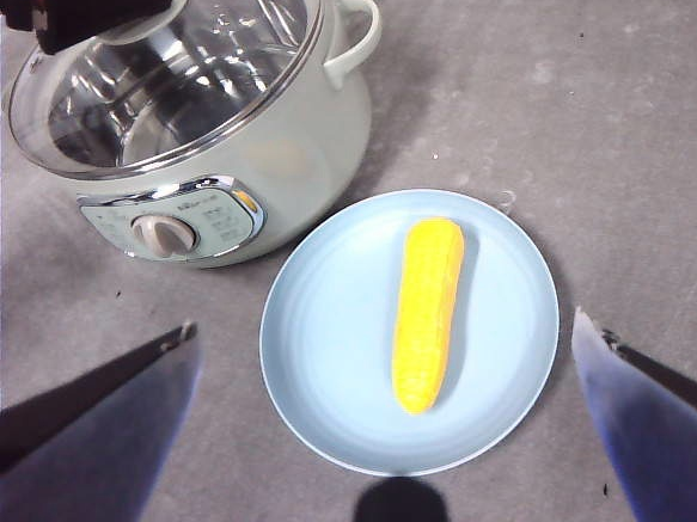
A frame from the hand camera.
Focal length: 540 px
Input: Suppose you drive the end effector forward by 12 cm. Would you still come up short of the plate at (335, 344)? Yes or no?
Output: yes
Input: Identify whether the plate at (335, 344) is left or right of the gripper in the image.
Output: left
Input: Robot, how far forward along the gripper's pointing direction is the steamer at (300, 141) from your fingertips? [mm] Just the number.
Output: 243
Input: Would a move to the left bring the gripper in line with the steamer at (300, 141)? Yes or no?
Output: yes
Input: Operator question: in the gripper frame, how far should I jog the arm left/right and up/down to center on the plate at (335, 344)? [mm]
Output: left by 39, then down by 136
